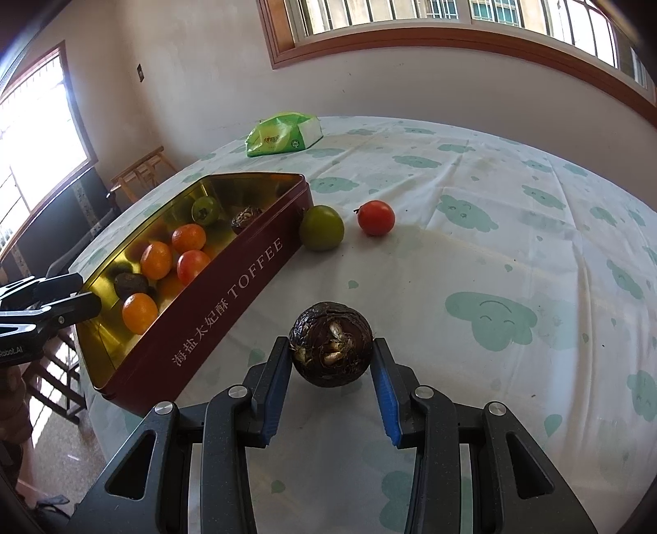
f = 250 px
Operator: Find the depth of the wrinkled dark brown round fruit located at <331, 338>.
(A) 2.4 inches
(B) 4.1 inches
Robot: B
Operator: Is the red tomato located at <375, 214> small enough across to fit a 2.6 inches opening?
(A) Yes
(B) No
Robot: A
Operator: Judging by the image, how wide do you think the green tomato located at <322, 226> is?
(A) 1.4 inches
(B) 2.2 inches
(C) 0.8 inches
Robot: A
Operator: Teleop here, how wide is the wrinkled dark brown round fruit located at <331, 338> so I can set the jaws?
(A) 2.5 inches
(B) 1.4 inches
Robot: B
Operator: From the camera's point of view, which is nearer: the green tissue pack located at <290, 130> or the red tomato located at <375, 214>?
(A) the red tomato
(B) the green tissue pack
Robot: A
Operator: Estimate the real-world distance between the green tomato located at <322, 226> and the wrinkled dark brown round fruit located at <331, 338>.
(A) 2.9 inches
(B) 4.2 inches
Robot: B
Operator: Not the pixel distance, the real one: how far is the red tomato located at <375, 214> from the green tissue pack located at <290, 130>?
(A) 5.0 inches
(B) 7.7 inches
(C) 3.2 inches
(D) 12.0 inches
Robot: D
